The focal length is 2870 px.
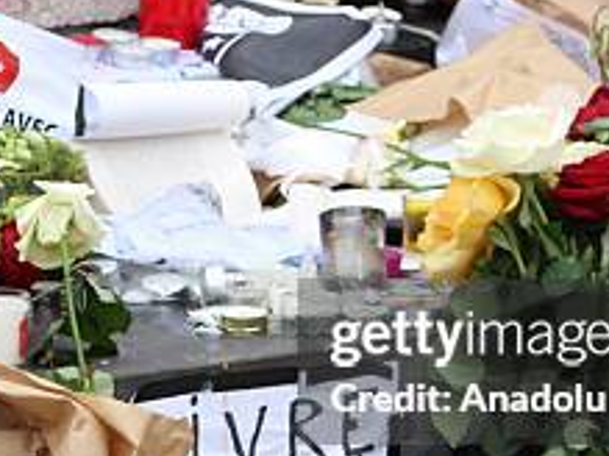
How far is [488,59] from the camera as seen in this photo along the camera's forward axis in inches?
216

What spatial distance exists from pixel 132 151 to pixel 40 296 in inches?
34.4

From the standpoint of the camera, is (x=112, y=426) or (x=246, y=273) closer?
(x=112, y=426)

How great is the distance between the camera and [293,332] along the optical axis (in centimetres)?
440

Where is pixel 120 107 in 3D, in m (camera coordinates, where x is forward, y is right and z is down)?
(4.96, -0.32, -0.21)

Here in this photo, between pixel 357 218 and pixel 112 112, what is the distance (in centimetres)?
53

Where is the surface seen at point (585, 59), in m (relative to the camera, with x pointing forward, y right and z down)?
(5.65, 0.55, -0.33)

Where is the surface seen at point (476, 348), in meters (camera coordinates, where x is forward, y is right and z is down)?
(4.20, 0.25, 0.18)

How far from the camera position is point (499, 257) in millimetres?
4184

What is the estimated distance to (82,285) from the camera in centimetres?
414

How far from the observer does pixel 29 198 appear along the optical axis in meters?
4.32

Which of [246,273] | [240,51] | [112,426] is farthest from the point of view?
[240,51]

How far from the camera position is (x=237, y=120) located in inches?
204

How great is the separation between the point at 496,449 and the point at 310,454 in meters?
0.28

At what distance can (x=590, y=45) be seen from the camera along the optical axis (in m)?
5.39

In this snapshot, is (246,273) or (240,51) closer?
(246,273)

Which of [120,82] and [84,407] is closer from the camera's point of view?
[84,407]

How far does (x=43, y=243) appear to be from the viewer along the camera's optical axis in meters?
4.01

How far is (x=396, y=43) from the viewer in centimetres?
587

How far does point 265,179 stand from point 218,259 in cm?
62

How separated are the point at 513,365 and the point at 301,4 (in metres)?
1.87

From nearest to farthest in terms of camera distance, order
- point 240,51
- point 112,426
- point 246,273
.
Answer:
1. point 112,426
2. point 246,273
3. point 240,51

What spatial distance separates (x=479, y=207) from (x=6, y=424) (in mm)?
741
